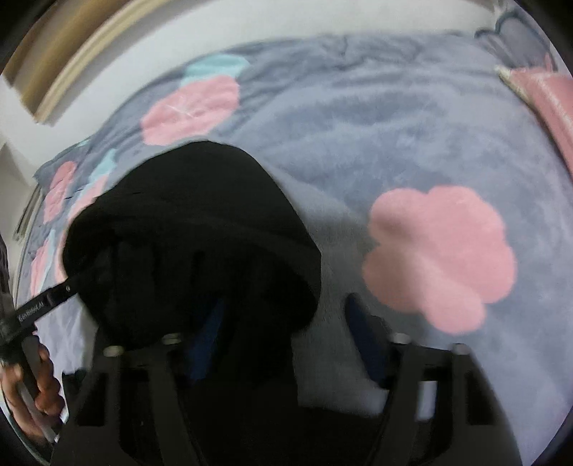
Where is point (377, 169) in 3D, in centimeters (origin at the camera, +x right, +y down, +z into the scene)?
(8.8, -6.6, 19.3)

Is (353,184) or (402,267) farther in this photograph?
(353,184)

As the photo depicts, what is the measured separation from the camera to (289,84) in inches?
10.66

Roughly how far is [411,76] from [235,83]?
285 millimetres

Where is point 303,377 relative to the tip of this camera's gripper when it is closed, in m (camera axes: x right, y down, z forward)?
(0.011, 0.064, 0.008)

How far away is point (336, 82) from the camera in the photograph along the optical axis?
0.25m

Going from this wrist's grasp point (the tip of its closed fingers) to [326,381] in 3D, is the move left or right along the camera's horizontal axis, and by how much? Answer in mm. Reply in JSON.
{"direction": "right", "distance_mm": 28}

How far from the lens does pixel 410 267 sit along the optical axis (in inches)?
5.96

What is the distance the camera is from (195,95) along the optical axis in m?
0.31

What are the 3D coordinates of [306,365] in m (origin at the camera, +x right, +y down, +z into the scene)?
(0.015, 0.092, 0.141)

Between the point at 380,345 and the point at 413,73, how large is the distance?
36.6cm

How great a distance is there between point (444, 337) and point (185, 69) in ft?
1.99

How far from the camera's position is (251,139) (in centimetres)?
24.9

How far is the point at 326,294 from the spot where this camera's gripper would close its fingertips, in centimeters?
4.3

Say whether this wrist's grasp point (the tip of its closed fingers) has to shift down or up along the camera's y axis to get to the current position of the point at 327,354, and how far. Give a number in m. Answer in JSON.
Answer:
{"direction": "down", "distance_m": 0.047}

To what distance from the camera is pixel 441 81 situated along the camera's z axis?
0.687ft

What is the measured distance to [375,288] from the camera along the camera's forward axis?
6.02 inches

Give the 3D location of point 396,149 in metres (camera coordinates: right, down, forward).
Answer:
(0.114, -0.091, 0.194)

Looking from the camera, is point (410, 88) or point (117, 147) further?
point (117, 147)

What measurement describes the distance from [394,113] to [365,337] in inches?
9.82

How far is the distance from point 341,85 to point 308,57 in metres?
0.10

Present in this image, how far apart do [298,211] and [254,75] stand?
272 mm

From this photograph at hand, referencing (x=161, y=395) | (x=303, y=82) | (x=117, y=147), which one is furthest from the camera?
(x=117, y=147)

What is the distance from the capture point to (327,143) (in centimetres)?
21.7

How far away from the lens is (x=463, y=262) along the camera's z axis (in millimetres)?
138

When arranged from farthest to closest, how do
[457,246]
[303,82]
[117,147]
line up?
[117,147] > [303,82] > [457,246]

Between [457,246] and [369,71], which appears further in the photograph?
[369,71]
